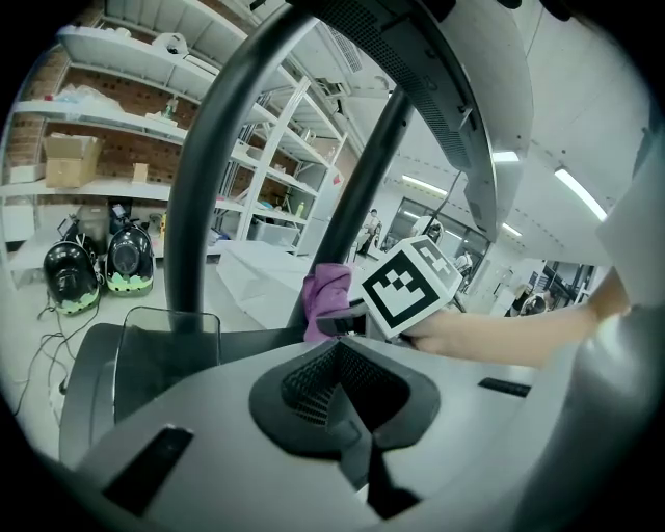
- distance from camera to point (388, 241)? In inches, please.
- About 216.7 inches
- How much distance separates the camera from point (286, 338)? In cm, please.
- About 23.3 centimetres
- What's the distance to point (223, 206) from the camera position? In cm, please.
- About 110.8 centimetres
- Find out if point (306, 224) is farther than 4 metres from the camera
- No
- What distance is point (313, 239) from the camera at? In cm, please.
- About 267.0 centimetres
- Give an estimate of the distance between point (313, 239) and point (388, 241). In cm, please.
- About 367.2 centimetres
